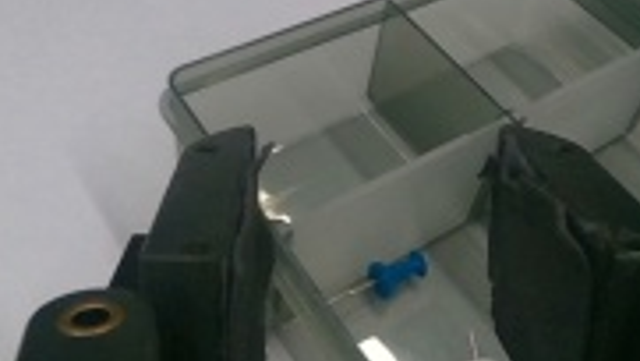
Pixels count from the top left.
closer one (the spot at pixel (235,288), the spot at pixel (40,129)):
the spot at pixel (235,288)
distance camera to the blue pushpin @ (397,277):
19.0 cm
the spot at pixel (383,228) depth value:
17.9 cm
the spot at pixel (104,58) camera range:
23.5 cm
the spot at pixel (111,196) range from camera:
20.4 cm
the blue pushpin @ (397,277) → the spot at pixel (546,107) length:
5.4 cm
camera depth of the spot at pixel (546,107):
18.5 cm
